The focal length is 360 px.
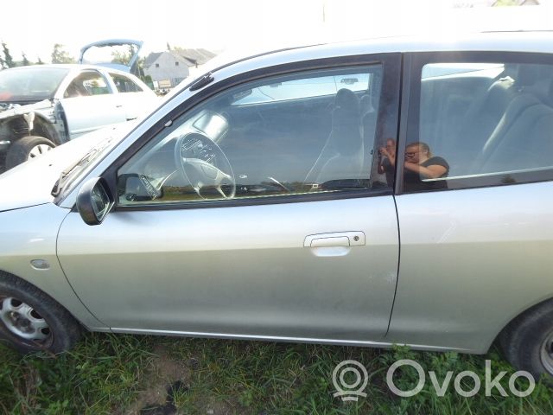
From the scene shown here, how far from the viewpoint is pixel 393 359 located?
75.0 inches

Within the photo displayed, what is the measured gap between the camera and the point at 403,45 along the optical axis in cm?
146

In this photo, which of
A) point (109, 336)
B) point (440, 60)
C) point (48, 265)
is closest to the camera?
point (440, 60)

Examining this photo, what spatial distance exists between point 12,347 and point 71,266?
926 millimetres

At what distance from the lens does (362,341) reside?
1.82m

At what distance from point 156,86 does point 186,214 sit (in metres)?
47.4

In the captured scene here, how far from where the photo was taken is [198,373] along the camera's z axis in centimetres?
205

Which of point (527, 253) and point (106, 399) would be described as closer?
point (527, 253)

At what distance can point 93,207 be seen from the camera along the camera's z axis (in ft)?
5.06

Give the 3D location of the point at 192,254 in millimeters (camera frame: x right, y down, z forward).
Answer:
(-384, 214, 1640)

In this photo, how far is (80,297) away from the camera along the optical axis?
1871 millimetres

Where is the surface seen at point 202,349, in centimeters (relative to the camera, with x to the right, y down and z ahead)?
(-45, 86, 218)

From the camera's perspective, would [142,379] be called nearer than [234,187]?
No

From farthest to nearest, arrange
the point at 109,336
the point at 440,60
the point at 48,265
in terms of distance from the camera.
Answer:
the point at 109,336, the point at 48,265, the point at 440,60

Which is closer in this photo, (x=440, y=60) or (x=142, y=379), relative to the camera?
(x=440, y=60)

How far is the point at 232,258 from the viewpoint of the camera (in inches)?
63.8

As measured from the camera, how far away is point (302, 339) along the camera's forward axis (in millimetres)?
1851

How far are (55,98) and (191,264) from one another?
448cm

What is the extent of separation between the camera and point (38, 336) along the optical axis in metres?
2.13

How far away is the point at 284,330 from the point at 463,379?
0.94 m

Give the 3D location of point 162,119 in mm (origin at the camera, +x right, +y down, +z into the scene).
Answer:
(-512, -395, 1621)

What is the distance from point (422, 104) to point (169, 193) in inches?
46.6

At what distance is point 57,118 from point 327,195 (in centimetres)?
469
